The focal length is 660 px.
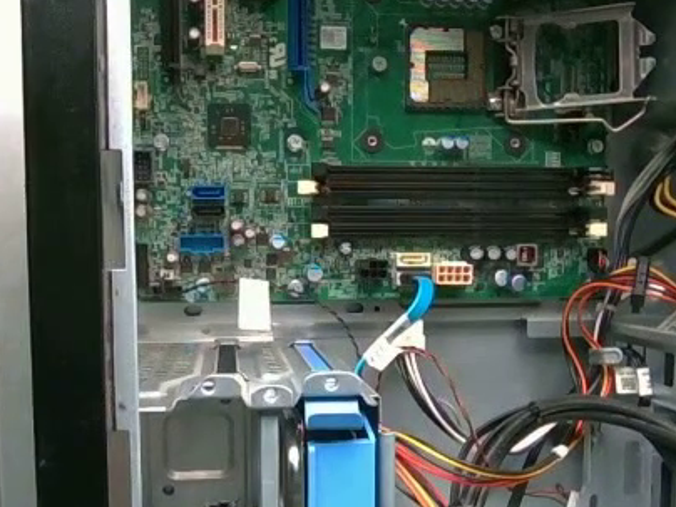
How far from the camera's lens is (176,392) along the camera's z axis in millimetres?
194

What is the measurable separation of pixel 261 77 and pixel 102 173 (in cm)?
17.3

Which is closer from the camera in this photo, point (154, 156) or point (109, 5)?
point (109, 5)

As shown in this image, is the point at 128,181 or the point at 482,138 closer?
the point at 128,181

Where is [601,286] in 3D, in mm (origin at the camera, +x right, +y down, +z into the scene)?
(129, 17, 334)

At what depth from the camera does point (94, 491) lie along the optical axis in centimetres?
16.8

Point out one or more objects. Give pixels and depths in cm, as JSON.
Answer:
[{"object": "upright blue-railed dark disk", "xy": [340, 471], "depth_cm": 19.6}]

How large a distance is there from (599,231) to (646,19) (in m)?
0.107

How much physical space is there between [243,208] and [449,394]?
14.9 cm

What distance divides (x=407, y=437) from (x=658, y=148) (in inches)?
8.41

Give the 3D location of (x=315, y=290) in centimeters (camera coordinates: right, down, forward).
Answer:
(-1.2, 1.9, 33.4)

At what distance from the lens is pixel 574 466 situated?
0.371 meters

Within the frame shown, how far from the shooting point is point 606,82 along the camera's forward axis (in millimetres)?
347

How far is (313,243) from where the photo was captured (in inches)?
13.19

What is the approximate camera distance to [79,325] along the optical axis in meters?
0.168

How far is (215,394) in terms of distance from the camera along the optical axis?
18.8 cm

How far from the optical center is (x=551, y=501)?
0.371m

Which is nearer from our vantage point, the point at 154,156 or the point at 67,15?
the point at 67,15
